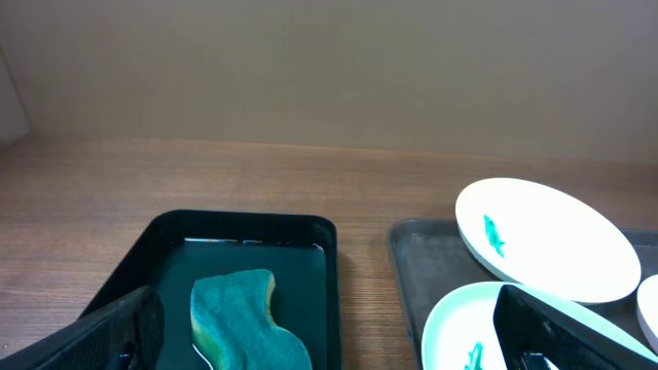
Input: how much to nudge the hand left or right for the sponge
[m]
Output: left 0.061 metres
Input: Estimate the distance between the fingertips and the small glossy black tray at pixel column 197, row 245. [m]
Output: about 0.301 metres
Input: What's the approach-axis offset to the white plate at pixel column 570, row 256 from the fingertips (m)?
Output: about 0.231 metres
